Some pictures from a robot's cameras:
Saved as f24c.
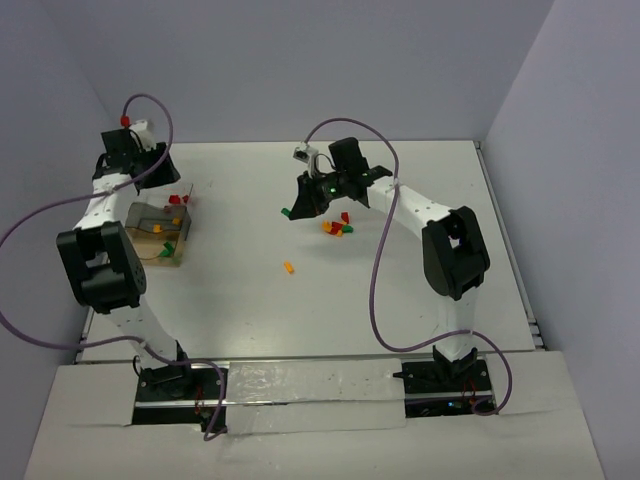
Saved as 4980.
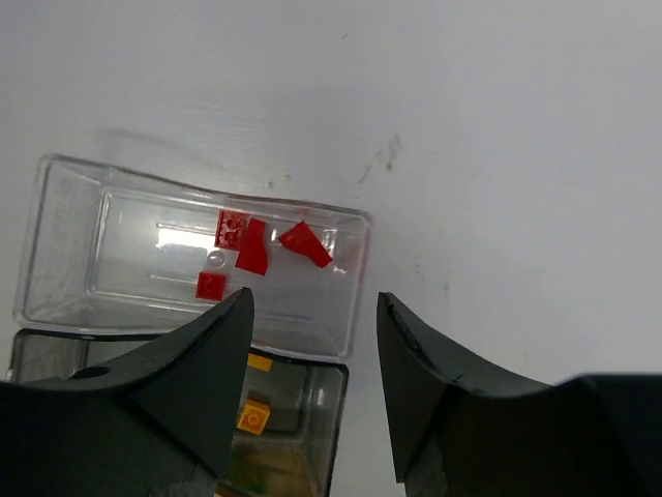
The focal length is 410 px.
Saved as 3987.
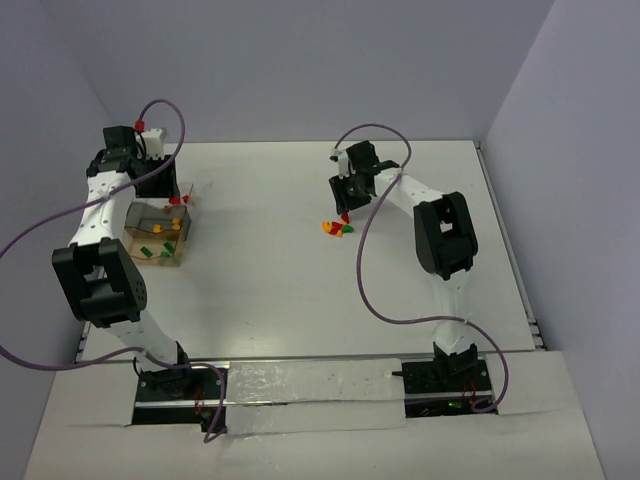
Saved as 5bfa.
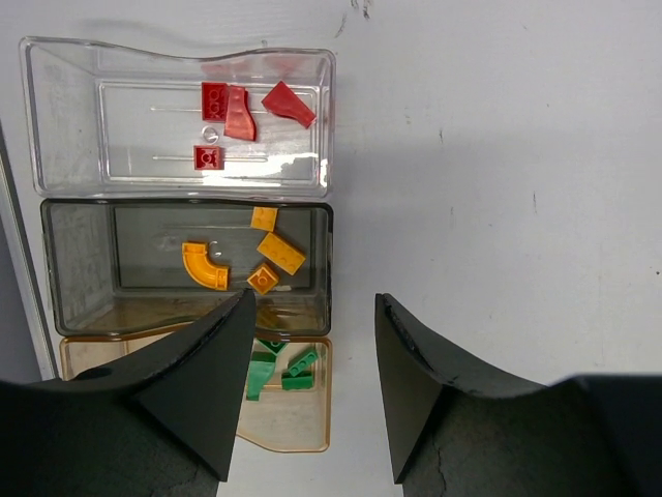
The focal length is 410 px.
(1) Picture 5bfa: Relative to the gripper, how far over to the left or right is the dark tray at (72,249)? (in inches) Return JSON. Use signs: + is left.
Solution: {"left_in": 6.0}
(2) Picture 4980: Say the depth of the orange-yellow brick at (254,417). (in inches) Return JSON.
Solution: {"answer_in": 10.2}
